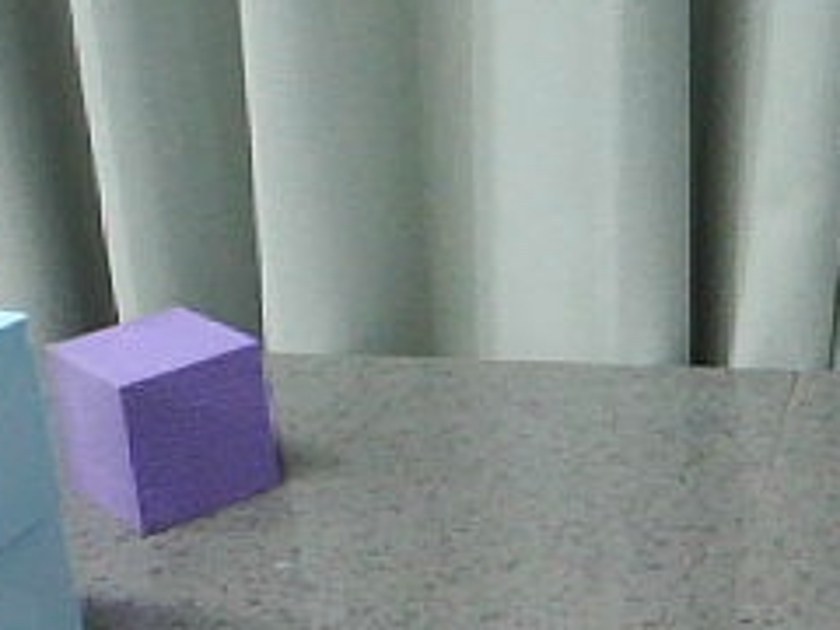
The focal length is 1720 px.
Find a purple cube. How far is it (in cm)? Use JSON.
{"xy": [155, 397], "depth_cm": 61.5}
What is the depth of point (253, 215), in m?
0.828
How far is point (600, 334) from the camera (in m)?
0.746
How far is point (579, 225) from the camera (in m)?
0.728
